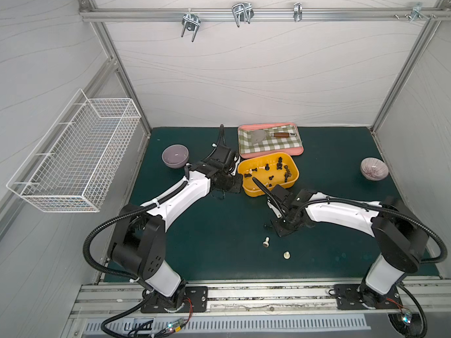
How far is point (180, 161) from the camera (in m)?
1.024
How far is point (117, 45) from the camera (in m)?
0.914
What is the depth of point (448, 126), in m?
0.817
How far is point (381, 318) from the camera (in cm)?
72.5
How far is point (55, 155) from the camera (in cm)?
64.0
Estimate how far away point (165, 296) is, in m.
0.616
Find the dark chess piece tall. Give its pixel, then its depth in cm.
(287, 173), 105.1 cm
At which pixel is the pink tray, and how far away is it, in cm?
(254, 140), 117.6 cm
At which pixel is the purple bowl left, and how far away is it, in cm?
(176, 156), 107.8 cm
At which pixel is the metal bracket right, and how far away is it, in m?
(417, 11), 0.778 m
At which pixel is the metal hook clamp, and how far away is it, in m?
(297, 14), 0.791 m
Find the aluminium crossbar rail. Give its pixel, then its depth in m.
(87, 14), 0.781 m
